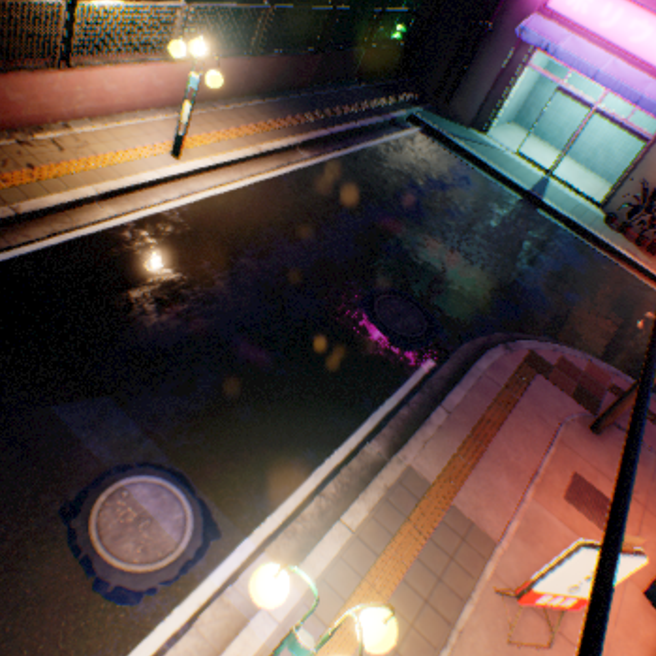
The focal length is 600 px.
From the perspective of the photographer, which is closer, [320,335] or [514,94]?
[320,335]

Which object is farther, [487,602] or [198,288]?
[198,288]

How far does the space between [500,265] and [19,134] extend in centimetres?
997

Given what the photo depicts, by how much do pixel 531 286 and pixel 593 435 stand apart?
425 centimetres

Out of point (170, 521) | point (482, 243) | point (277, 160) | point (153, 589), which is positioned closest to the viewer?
point (153, 589)

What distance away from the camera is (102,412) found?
23.7ft

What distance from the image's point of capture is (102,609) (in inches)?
230

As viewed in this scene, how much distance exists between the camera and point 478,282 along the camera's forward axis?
1261 cm

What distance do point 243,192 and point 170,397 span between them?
210 inches

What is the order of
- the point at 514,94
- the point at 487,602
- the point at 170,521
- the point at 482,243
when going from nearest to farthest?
the point at 170,521 → the point at 487,602 → the point at 482,243 → the point at 514,94

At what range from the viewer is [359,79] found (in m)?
18.2

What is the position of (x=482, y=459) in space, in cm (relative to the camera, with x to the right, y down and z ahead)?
(220, 183, 873)

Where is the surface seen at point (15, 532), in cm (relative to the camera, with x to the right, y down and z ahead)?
(-300, 194, 600)

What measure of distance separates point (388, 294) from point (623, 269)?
8374 mm

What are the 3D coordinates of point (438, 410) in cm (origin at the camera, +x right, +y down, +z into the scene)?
(166, 119, 910)

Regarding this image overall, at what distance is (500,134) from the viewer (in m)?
19.7

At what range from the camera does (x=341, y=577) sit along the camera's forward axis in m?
6.70

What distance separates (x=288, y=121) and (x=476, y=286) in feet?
20.0

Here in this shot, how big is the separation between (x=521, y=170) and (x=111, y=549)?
15866 millimetres

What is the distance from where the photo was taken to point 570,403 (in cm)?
1047

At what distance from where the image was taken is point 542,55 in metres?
18.6

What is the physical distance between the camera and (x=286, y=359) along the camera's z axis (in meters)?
8.96

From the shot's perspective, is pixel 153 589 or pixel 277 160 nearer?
pixel 153 589
